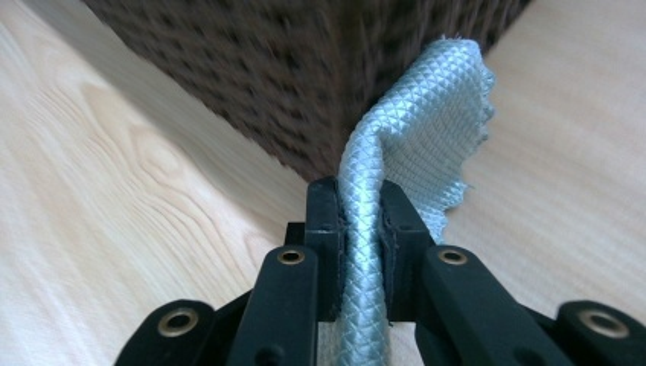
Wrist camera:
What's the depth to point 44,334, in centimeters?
About 13.8 centimeters.
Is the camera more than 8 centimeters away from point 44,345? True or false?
True.
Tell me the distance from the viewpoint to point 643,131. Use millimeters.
159 millimeters from the camera.
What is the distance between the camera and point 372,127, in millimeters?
About 90 millimeters.
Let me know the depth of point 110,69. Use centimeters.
Maybe 21.4 centimeters.
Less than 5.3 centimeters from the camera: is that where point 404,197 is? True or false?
False.
